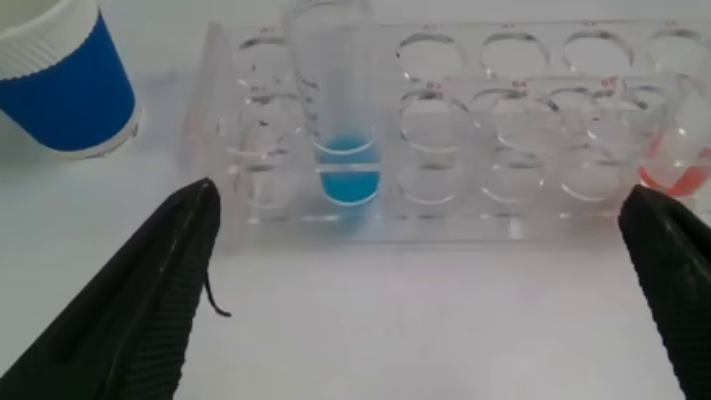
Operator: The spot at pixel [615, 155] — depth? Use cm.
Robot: 21.7 cm
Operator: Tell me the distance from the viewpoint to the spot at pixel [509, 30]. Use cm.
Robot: 23.9 cm
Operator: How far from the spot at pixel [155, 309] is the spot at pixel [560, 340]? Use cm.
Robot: 19.3 cm
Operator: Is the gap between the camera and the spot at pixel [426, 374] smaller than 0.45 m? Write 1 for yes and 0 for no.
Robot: 1
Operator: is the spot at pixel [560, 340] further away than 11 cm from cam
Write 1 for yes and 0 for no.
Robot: 1
